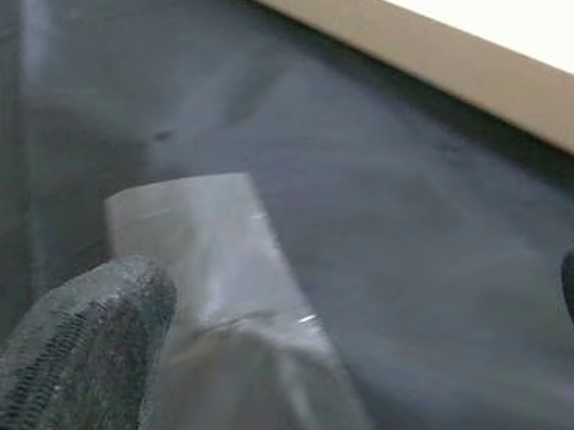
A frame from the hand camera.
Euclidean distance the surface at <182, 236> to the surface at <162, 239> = 0.7 centimeters.
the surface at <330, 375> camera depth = 18.1 centimeters.
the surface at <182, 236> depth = 23.3 centimeters.
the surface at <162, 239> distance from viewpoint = 23.3 centimeters.
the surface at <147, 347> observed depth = 9.2 centimeters.
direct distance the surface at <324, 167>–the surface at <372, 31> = 8.7 centimeters.
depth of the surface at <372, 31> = 30.0 centimeters.
